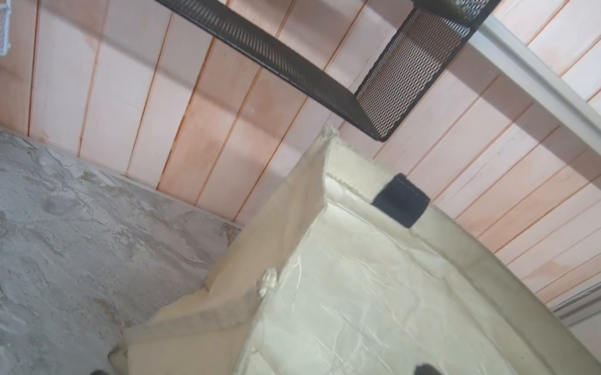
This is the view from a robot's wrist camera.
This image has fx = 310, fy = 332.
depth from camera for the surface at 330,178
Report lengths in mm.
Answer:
About 226 mm.
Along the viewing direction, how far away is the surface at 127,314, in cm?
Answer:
Approximately 29.5 cm.
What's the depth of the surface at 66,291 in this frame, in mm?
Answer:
276 mm from the camera.
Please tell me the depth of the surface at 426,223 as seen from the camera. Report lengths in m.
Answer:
Approximately 0.246 m.
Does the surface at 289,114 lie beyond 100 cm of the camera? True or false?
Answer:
false
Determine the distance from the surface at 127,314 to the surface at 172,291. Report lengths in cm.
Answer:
Looks like 5.5 cm.
